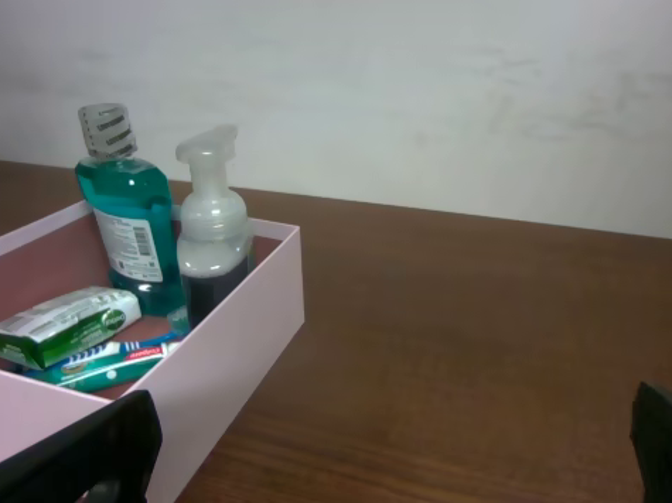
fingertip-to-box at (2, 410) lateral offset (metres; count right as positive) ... -0.19
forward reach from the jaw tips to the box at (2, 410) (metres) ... 0.10
